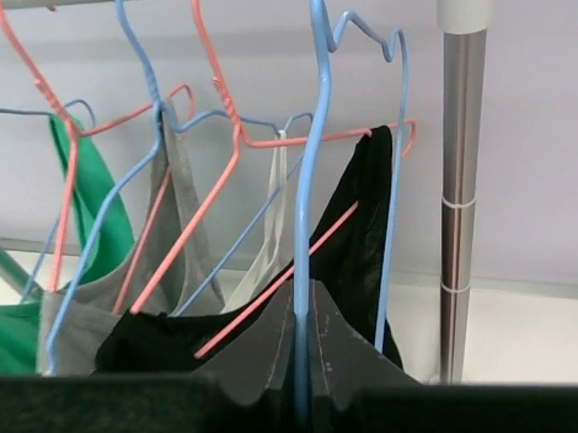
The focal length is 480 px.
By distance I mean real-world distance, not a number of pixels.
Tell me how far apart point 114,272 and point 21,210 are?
541mm

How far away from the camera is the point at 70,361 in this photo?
0.911 feet

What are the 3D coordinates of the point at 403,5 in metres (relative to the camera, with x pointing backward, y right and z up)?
(-0.428, 0.102, 0.187)

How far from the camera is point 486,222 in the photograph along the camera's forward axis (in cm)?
59.4

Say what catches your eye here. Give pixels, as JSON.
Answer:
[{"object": "blue hanger", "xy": [321, 121]}]

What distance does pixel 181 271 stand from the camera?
0.467 meters

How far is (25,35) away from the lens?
54.9 cm

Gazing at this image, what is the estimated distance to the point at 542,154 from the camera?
0.507 metres

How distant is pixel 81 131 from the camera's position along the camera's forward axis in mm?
496

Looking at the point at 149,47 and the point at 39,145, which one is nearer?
the point at 149,47

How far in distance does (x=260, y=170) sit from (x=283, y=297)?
495 mm

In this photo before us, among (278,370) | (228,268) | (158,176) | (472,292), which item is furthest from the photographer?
(228,268)

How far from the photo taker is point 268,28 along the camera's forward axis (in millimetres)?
475

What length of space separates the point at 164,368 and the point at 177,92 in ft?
1.170

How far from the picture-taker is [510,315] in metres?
0.618

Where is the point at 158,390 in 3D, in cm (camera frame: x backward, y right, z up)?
(-3.3, -0.9, -1.2)

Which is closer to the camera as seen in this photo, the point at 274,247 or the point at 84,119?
the point at 274,247

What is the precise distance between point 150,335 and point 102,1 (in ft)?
0.594
